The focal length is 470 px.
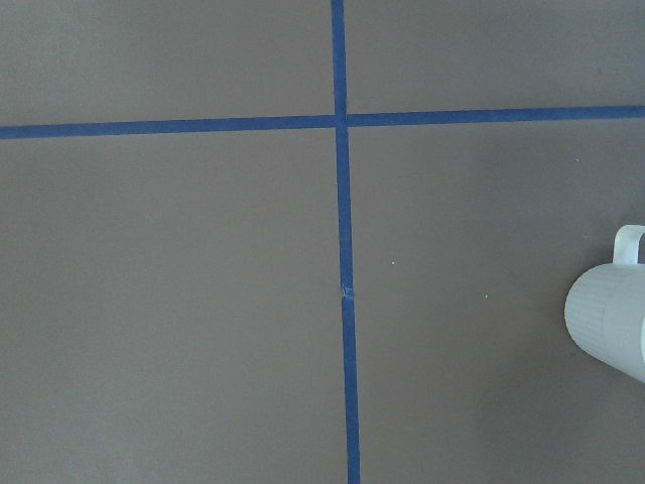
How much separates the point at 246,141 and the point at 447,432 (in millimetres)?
280

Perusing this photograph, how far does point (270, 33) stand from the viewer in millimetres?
367

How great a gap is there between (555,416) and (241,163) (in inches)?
12.63

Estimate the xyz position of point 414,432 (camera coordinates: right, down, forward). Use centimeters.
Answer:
(7.3, 14.9, 37.3)

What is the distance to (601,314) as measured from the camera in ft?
1.06

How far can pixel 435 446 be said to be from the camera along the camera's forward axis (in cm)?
37.3

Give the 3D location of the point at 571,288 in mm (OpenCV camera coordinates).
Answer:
(195, 35, 367)

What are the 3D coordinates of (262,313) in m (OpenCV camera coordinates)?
(-0.048, 0.054, 0.371)

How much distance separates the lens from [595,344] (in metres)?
0.34

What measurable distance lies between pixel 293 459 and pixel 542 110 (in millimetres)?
339

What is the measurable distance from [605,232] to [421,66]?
0.642 ft

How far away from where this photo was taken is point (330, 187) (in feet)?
1.21

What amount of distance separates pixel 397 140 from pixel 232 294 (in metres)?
0.18

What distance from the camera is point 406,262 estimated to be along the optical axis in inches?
14.60

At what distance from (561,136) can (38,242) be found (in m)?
0.42

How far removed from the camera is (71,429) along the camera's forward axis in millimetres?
373

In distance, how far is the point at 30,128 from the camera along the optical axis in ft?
1.21

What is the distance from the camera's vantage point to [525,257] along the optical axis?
0.37 m
